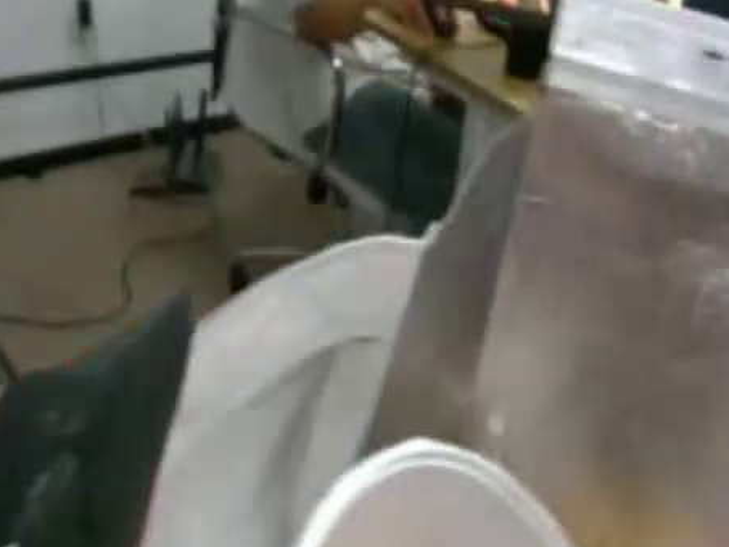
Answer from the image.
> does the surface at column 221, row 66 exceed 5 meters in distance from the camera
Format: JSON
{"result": false}
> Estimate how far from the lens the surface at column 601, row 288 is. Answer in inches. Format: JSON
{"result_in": 12}
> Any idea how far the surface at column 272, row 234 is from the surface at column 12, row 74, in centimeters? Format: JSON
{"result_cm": 96}
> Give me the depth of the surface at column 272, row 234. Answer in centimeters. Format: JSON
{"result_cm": 284}
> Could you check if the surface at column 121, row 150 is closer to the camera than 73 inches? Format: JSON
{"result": false}
